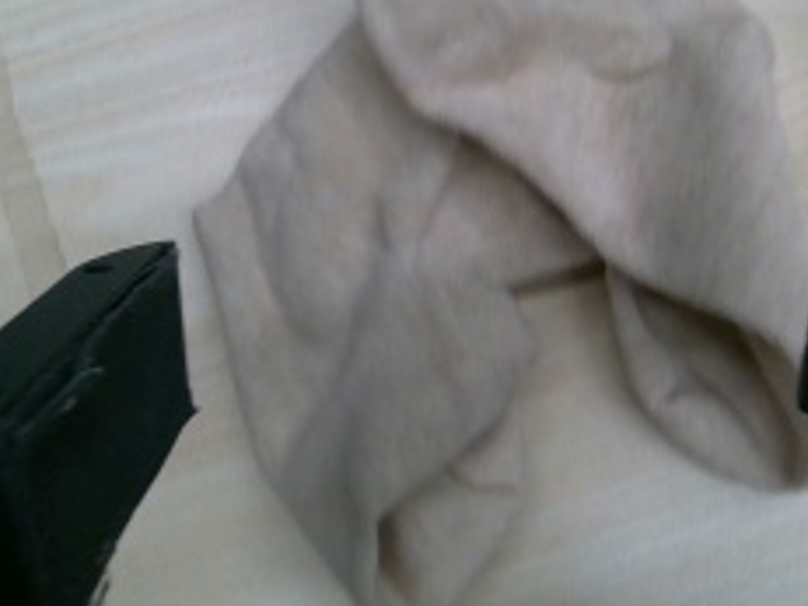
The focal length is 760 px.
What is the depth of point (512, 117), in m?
0.172
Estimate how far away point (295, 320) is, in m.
0.172
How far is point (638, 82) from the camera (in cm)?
17.4
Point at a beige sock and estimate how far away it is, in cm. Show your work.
Location: (526, 131)
Edge pixels: (226, 316), (787, 178)
Size in pixels = sqrt((787 - 226)^2 + (316 - 178)^2) = 578 px
Real size: about 12.8 cm
Distance from the camera = focal length * real size / size in pixels = 760 * 12.8 / 578 = 16.8 cm
